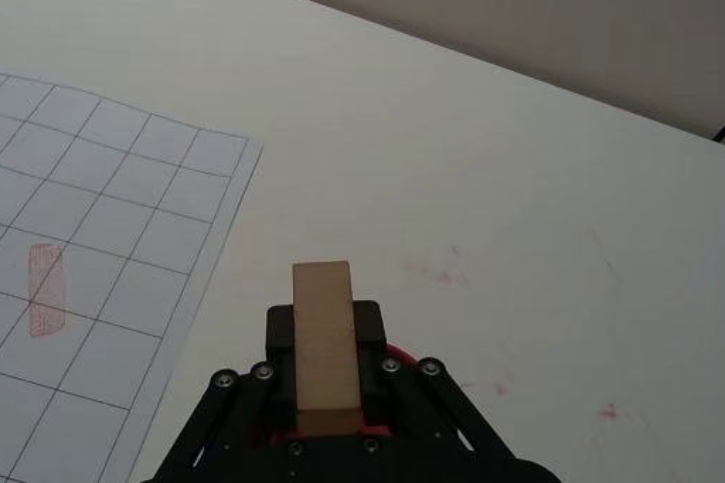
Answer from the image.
Prompt: The small red rectangle width (mm)?
Response: 14 mm

Prompt: Find the distance between the gridded paper at (29, 206) and the small red rectangle at (43, 292). (in mm)
Response: 44 mm

Prompt: For this image, determine the depth of the small red rectangle. (in mm)
Response: 221 mm

